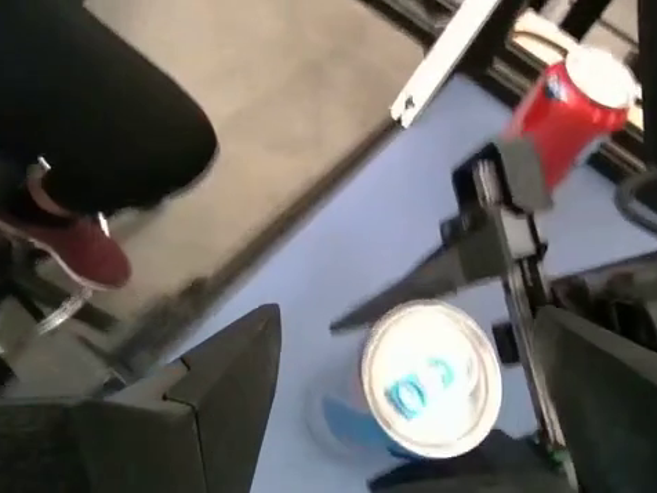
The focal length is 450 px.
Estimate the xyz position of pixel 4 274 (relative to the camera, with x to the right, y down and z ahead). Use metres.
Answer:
(-0.644, 0.056, 0.952)

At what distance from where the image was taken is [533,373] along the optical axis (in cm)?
17.2

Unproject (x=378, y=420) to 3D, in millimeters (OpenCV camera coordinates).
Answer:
(17, 57, 145)

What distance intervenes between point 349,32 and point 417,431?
68.32 inches

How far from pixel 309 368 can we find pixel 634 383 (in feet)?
0.755

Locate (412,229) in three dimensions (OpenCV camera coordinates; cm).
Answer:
(6.6, -1.3, 34.6)

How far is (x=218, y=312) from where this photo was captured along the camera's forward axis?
11.42 inches

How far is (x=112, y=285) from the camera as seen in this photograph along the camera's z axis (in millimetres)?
955

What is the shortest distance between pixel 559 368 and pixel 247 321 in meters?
0.066

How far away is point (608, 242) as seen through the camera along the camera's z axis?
0.376 metres

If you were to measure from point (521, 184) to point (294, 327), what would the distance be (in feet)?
0.580

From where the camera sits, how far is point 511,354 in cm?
19.4

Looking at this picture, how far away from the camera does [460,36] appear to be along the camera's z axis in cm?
37.2

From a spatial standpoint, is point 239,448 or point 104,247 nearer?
point 239,448

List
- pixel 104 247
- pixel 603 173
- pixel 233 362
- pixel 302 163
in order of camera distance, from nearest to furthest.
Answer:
pixel 233 362 < pixel 603 173 < pixel 104 247 < pixel 302 163

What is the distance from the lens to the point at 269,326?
9.3cm

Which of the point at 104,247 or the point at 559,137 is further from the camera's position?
the point at 104,247

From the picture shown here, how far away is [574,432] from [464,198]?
121 millimetres

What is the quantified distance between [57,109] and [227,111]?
0.880m

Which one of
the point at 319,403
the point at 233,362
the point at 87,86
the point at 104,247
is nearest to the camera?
the point at 233,362

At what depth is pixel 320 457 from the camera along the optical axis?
0.259 metres

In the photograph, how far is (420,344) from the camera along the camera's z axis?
153mm

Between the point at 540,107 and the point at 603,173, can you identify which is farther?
the point at 603,173
